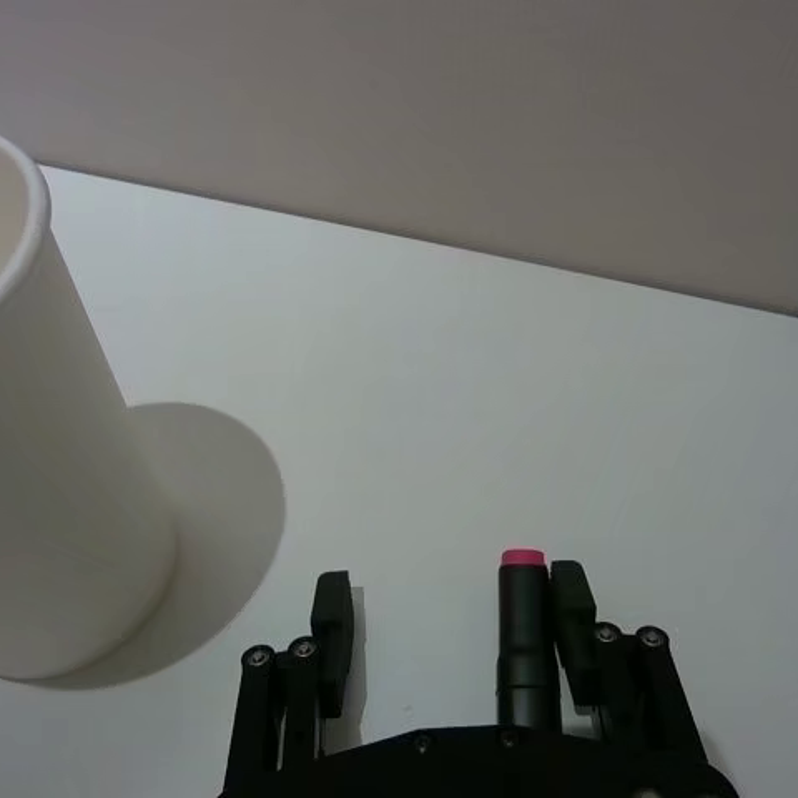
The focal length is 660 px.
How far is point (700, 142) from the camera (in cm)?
21.3
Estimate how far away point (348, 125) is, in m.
0.258
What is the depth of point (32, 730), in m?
0.170
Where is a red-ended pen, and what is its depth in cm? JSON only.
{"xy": [527, 674], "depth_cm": 13.9}
